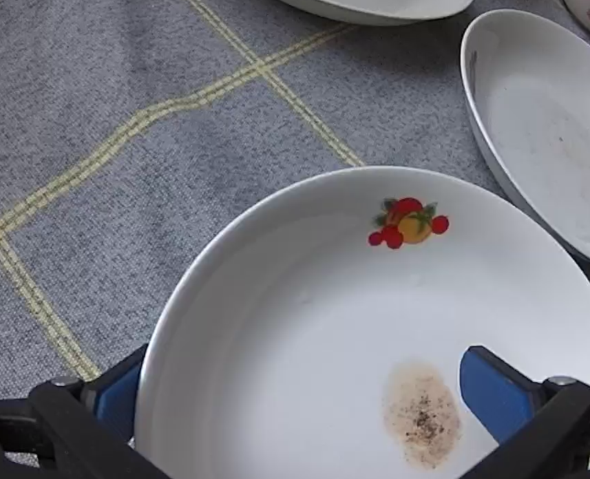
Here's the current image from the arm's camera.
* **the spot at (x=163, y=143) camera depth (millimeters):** 201
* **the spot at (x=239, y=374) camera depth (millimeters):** 149
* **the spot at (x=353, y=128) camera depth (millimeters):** 242
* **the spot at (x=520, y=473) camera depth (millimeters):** 65
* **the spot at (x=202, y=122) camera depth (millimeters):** 217
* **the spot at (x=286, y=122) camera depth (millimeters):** 232
